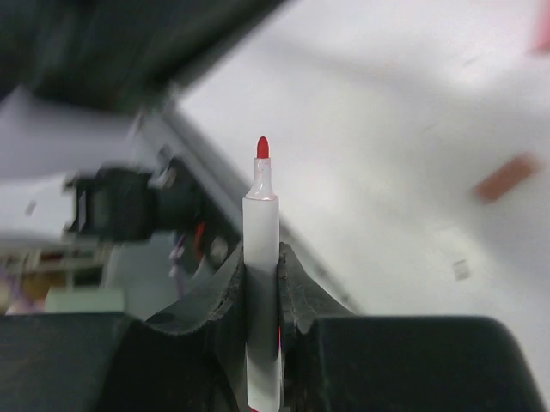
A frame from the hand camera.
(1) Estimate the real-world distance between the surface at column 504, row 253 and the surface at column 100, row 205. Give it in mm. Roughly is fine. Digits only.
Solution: 362
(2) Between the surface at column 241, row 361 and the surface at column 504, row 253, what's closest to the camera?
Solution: surface at column 241, row 361
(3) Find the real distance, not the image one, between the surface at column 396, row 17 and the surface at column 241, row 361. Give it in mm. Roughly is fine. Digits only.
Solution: 244
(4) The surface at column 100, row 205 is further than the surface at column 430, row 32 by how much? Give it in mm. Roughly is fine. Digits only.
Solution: 146
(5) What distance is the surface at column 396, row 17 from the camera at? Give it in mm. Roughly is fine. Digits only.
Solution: 236
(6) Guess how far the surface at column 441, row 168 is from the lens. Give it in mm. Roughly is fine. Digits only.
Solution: 213
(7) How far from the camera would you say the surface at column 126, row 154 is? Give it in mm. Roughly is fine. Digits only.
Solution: 660
